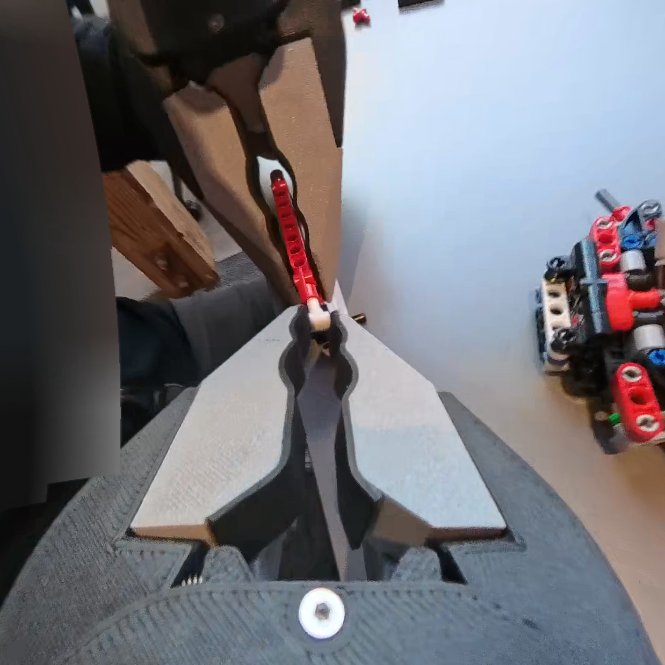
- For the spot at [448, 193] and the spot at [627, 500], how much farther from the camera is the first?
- 9.7 centimeters.
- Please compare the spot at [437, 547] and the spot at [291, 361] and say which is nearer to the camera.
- The spot at [437, 547].
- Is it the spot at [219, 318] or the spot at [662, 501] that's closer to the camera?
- The spot at [662, 501].
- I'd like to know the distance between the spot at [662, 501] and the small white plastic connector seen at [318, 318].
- 13.2 centimeters.
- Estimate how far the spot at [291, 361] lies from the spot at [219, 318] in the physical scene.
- 26.3 centimeters.
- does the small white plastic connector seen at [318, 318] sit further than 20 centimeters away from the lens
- No.
